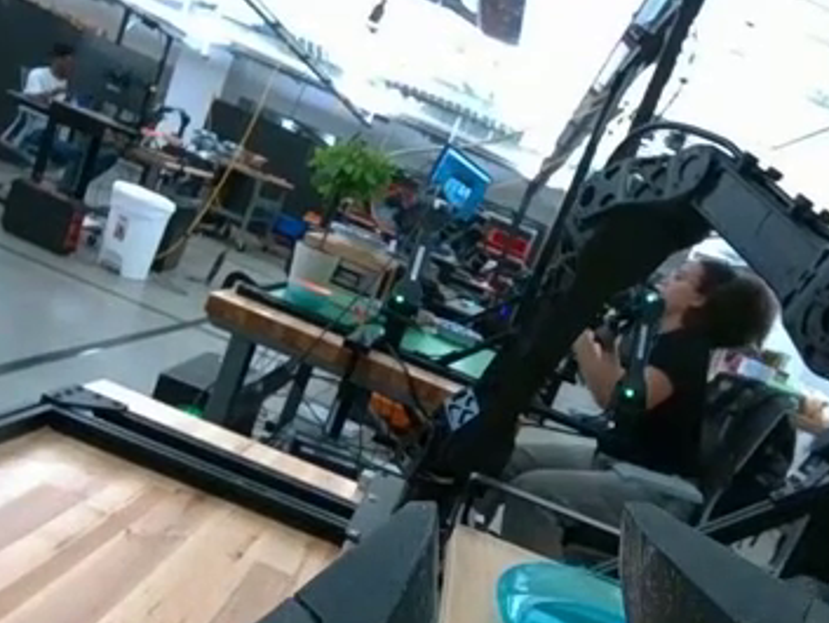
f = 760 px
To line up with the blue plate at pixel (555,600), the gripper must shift right.
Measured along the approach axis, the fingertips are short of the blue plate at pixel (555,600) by 24 cm.
